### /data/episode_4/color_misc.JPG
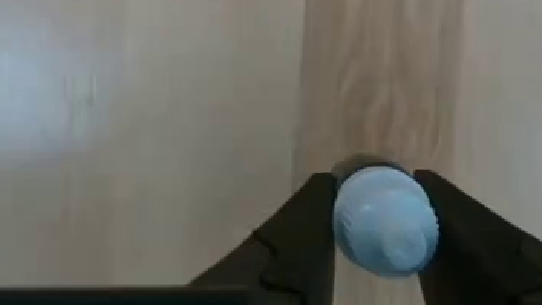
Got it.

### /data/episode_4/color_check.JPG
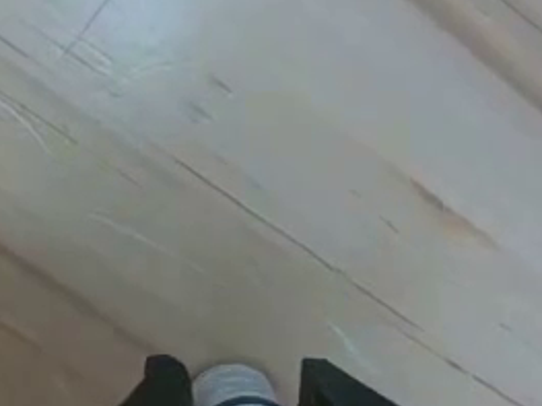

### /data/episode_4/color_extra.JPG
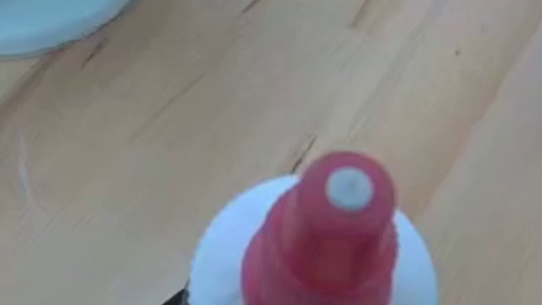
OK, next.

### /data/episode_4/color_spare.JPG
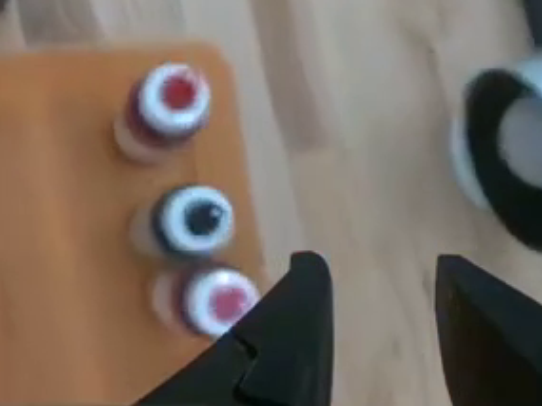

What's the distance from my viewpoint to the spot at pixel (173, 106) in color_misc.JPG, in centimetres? 12.3 cm
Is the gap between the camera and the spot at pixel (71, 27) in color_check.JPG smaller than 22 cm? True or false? true
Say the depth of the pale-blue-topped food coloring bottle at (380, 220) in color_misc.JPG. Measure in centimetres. 7.7 cm
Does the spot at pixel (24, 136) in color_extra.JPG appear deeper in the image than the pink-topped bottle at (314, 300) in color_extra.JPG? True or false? true
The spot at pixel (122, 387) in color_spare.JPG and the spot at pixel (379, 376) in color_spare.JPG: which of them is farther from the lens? the spot at pixel (379, 376) in color_spare.JPG
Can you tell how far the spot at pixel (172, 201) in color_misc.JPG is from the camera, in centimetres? 12.5 cm
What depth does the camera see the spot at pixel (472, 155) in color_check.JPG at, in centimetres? 13.3 cm
